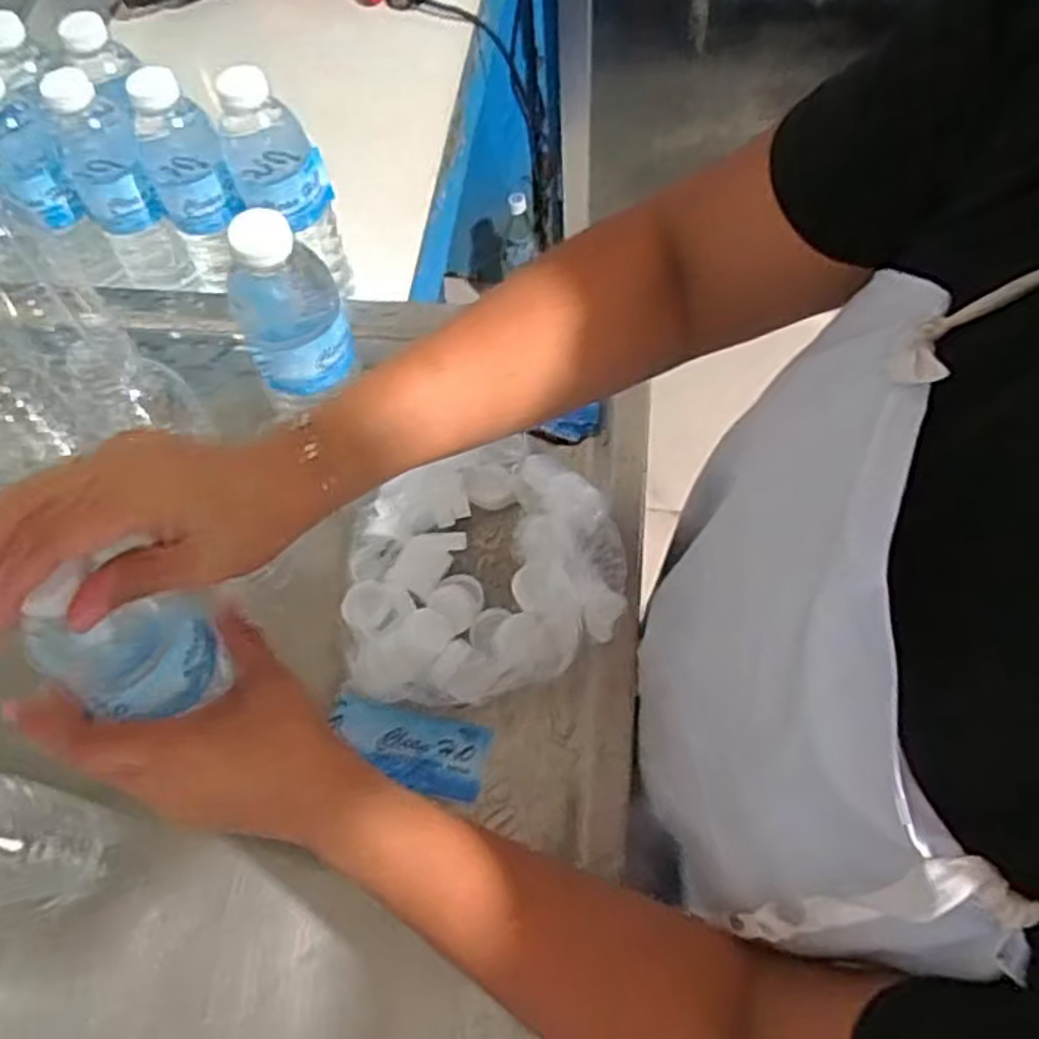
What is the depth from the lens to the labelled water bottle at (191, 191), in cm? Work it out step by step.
Edges: (133, 72), (224, 288)
True size across the line of sight ≈ 17.6 cm
Size in the image = √((224 - 133)² + (288 - 72)²) = 234 px
Focal length ≈ 830 px
Distance from the camera = focal length · true size / size in the image = 830 · 17.6 / 234 = 62.4 cm
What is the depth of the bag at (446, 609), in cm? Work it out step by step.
Edges: (348, 571), (626, 572)
True size across the line of sight ≈ 17.9 cm
Size in the image = √((626 - 348)² + (572 - 571)²) = 278 px
Distance from the camera = focal length · true size / size in the image = 830 · 17.9 / 278 = 53.4 cm
